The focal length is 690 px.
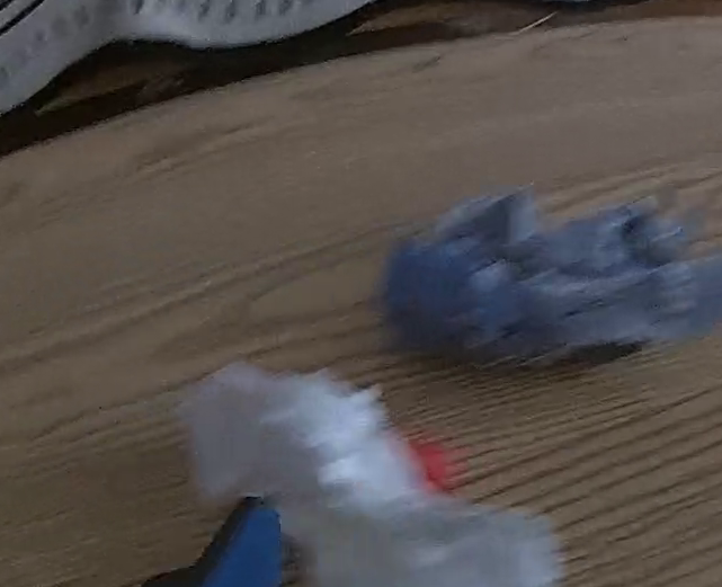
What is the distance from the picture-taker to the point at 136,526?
0.701 feet

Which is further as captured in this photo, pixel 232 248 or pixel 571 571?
pixel 232 248

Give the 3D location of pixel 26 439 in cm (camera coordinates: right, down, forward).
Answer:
(-13.4, 5.4, 24.5)

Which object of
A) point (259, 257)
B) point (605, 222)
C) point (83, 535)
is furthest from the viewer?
point (259, 257)

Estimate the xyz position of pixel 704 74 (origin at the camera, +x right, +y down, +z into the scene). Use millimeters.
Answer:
(212, -143, 385)

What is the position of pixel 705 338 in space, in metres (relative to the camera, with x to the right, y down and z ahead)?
(0.129, 0.017, 0.237)

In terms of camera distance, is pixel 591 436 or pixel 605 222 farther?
pixel 605 222

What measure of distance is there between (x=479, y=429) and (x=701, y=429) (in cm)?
7.6

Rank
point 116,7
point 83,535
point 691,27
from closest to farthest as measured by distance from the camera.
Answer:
point 83,535
point 691,27
point 116,7

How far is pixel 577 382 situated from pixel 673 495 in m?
0.054

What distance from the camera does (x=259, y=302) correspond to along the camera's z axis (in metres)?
0.281

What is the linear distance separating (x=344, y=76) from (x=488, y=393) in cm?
25.1

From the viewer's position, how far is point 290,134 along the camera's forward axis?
0.371 meters

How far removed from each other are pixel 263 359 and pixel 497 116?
0.632 feet

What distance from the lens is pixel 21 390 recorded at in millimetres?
264

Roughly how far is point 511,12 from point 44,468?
0.858m

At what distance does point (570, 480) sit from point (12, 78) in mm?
867

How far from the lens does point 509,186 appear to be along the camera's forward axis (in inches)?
12.46

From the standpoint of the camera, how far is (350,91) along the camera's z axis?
397mm

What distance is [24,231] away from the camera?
344 mm

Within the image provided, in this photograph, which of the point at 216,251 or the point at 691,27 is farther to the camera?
the point at 691,27

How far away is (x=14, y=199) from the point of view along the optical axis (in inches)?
14.47

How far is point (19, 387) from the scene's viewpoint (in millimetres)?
265
